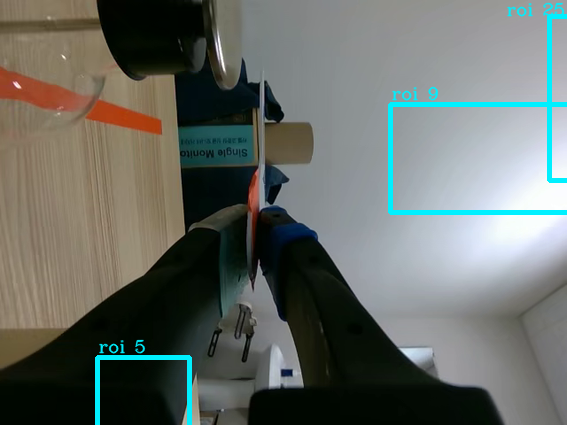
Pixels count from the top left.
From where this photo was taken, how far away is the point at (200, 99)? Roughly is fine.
2 feet
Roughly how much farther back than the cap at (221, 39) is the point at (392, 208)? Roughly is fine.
4 feet
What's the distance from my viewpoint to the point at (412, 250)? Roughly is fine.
6 feet
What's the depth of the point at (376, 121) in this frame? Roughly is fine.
4 feet
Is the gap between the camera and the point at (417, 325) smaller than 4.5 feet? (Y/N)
N
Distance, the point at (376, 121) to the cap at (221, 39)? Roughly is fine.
4 feet
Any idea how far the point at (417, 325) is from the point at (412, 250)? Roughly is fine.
3 feet
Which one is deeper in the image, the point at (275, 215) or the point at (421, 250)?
The point at (421, 250)
